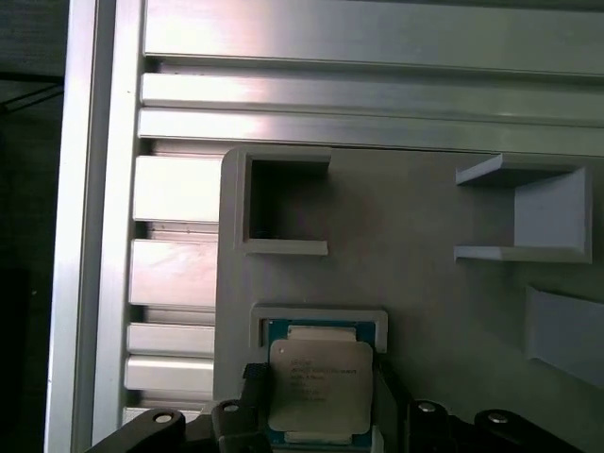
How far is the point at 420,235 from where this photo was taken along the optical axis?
17.0 centimetres

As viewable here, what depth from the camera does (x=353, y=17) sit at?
0.179 meters

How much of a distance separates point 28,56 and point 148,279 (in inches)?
48.87

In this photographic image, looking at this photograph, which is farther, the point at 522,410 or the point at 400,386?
the point at 522,410

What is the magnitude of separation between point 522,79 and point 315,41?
0.336 feet

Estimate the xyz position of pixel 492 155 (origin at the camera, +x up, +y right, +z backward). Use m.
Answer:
(0.035, 0.089, -0.173)

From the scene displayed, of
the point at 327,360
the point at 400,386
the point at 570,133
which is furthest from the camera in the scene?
the point at 570,133

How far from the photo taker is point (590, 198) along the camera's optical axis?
13.0 centimetres

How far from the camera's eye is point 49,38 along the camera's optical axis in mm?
1059

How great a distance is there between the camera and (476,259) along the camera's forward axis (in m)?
0.170

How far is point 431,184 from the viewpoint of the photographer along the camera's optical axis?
171mm

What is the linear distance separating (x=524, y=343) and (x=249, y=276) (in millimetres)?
129

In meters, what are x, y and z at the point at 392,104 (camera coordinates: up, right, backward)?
(0.061, 0.044, -0.180)

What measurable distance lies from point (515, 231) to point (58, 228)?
214mm

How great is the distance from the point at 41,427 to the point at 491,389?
4.090 ft

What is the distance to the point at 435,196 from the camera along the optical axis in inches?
6.71

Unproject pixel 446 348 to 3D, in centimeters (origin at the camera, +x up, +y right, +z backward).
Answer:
(-5.4, 6.6, -16.9)

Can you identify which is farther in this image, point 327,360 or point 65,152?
point 65,152

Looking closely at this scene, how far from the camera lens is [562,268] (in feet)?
0.558

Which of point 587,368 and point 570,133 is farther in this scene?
point 570,133

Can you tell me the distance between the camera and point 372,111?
18.0cm

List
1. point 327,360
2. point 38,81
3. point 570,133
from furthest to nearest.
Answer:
1. point 38,81
2. point 570,133
3. point 327,360

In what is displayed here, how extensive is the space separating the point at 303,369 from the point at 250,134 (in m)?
0.109
